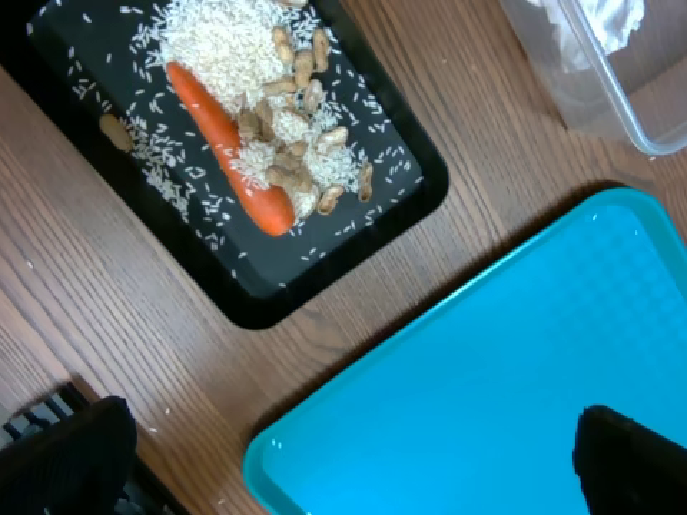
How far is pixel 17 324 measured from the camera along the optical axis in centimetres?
36.7

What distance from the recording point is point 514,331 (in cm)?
39.0

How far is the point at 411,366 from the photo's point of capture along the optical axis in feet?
1.294

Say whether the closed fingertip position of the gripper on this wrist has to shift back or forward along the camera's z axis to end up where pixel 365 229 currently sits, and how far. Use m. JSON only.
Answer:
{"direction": "forward", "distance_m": 0.263}

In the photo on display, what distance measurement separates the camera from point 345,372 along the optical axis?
1.258 ft

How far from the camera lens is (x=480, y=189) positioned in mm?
359

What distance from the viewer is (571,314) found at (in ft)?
1.275

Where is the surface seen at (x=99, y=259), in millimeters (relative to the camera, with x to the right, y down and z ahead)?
(-185, 2, 357)

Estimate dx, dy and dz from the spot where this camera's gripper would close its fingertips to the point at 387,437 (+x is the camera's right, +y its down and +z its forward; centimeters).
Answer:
(3.7, 12.6, 31.7)

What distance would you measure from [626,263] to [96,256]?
1.389 feet

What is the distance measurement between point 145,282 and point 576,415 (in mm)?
391

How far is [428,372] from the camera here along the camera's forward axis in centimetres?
39.7

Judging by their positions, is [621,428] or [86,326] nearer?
[621,428]

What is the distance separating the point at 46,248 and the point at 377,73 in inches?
10.84

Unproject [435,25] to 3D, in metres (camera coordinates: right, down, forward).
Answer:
(0.065, -0.164, 0.325)

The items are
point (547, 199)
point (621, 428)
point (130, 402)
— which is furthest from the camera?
point (130, 402)

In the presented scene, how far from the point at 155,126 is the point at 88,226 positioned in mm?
92

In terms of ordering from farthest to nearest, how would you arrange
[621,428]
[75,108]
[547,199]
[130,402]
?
[130,402] → [547,199] → [75,108] → [621,428]

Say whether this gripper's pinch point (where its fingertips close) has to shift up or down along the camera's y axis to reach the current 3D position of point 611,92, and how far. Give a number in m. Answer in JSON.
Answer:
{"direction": "up", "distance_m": 0.124}

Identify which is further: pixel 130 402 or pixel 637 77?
pixel 130 402

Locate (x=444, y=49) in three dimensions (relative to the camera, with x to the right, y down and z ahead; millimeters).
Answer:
(72, -149, 330)

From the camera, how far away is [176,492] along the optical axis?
0.418m

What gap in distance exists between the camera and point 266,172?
31.6 cm

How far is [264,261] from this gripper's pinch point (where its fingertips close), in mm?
276

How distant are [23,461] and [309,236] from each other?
0.295m

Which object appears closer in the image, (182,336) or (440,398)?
(182,336)

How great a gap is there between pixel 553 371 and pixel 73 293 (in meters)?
0.402
